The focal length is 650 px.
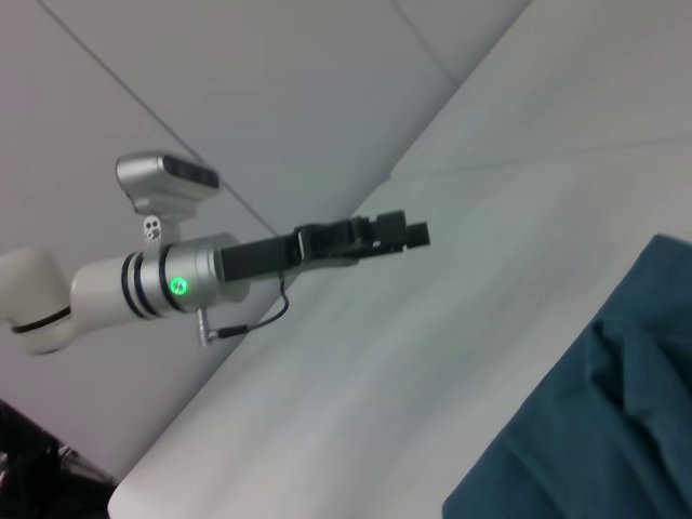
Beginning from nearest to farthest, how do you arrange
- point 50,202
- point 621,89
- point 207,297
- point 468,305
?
point 207,297 < point 468,305 < point 621,89 < point 50,202

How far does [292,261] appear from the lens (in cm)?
44.7

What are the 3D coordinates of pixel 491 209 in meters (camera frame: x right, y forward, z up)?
(0.144, 0.678, 0.056)

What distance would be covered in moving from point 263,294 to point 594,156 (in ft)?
1.823

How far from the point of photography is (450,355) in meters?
0.542

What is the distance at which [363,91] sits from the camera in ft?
3.460

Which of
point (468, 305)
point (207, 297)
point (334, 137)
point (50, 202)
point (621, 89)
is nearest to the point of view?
point (207, 297)

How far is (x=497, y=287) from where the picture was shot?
1.853 ft

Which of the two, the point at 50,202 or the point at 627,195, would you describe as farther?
the point at 50,202

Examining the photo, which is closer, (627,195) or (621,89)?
(627,195)

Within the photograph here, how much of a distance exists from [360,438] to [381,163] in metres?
0.606

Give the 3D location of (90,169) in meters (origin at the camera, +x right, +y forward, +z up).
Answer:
(-0.358, 0.904, 0.129)

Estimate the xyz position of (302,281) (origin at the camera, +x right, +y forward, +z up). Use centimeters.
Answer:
(-7.1, 93.6, -2.6)

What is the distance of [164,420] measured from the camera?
0.952 m

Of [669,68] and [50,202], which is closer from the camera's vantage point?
[669,68]

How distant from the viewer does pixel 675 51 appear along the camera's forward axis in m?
0.644

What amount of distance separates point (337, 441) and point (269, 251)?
20.5 cm

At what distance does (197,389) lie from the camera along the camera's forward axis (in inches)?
38.11

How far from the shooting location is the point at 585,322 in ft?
1.498

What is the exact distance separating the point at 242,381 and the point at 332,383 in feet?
0.698

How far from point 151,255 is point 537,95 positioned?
21.00 inches

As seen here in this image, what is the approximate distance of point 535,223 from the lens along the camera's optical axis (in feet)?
1.956

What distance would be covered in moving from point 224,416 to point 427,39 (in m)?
0.695
